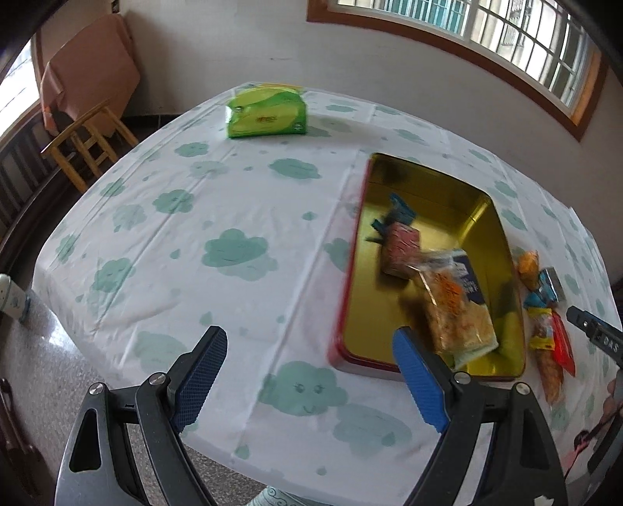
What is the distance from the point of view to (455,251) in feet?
0.748

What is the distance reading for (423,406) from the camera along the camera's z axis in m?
0.072

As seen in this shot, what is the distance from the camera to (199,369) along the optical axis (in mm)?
80

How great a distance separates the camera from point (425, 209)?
0.283 metres

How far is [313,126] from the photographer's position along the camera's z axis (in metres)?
0.384

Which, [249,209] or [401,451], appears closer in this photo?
[401,451]

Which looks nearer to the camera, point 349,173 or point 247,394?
point 247,394

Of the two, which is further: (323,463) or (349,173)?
(349,173)

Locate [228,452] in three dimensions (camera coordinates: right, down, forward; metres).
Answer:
(-0.062, 0.144, 0.135)

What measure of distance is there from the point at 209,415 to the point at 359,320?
0.150 m

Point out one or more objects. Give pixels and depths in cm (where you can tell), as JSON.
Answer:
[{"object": "crinkly clear fried-twist packet", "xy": [456, 311]}, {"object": "navy cracker pack", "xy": [469, 278], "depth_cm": 21.0}, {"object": "gold-lined tin", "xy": [498, 230], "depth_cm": 21.9}]

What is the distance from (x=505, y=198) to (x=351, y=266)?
40.1 cm

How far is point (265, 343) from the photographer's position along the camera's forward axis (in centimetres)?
18.6

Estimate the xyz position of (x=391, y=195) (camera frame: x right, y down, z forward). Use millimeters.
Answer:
(93, -80, 257)

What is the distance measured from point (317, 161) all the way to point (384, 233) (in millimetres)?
154

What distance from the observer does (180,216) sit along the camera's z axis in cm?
25.2

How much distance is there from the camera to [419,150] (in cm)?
37.3

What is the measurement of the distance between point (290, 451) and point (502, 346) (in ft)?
0.715
